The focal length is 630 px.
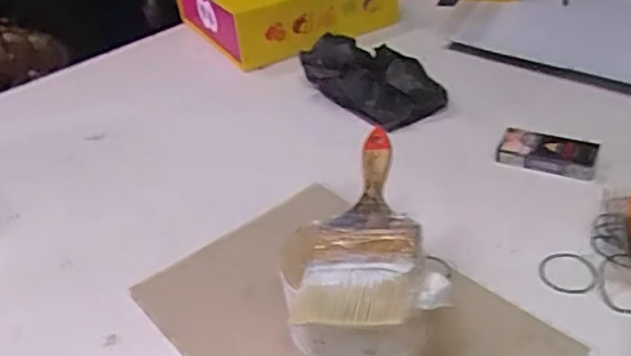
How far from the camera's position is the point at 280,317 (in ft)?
1.63

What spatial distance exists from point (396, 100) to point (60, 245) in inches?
15.34

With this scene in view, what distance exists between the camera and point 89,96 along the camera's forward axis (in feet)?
3.07

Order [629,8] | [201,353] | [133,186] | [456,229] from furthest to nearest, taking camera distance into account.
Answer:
[629,8] → [133,186] → [456,229] → [201,353]

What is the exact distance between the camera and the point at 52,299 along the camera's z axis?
56.8 centimetres

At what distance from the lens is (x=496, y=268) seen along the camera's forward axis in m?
0.53

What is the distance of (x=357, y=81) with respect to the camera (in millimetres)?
744

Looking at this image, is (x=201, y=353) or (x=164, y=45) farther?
(x=164, y=45)

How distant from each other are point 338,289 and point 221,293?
0.17m

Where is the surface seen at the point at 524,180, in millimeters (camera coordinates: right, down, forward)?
(213, 3, 629)

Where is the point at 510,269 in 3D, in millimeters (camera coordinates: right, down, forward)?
(165, 78, 526)

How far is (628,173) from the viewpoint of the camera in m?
0.63

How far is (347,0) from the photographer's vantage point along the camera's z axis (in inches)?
35.72

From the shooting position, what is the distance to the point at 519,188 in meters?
0.62

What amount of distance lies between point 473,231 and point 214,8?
568 mm

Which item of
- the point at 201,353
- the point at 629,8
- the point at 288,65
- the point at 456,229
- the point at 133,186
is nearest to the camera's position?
the point at 201,353

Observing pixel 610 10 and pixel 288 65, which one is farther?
pixel 610 10

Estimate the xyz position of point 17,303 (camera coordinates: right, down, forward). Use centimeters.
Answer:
(-25.9, 10.9, 56.8)

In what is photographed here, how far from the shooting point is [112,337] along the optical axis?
521mm

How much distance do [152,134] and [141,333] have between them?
34.0 centimetres

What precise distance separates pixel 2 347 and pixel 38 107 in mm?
451

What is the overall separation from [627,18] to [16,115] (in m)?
0.93
